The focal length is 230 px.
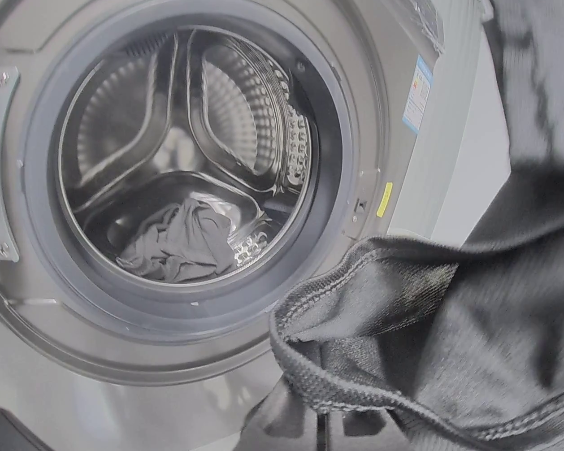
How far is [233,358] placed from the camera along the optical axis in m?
0.285

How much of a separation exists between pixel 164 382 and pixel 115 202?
0.334 metres

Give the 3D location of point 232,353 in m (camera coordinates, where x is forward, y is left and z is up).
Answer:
(0.288, 0.070, -0.170)

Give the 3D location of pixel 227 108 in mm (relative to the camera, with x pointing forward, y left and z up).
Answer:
(466, 120, 248)

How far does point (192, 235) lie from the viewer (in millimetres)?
357

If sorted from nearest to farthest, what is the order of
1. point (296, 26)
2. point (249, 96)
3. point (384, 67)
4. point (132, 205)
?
point (296, 26) < point (384, 67) < point (132, 205) < point (249, 96)

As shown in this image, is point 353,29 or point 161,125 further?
point 161,125

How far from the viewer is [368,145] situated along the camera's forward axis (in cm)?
29.4

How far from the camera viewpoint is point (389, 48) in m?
0.235

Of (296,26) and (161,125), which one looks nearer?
(296,26)

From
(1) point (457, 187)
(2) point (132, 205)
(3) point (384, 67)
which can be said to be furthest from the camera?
(1) point (457, 187)

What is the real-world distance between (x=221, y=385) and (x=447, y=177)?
2375 mm

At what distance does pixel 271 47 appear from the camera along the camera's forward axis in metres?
0.203

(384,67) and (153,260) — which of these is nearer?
(384,67)

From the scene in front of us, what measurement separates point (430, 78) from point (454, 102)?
1.829 meters

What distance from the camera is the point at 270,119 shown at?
0.525 meters

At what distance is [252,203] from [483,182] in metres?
2.298

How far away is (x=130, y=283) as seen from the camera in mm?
246

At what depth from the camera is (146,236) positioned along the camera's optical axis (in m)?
0.356

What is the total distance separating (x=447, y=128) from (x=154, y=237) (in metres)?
2.112

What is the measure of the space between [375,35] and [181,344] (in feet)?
1.394

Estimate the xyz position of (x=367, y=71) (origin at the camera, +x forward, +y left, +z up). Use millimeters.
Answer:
(240, -100, 191)

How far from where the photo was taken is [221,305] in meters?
0.288
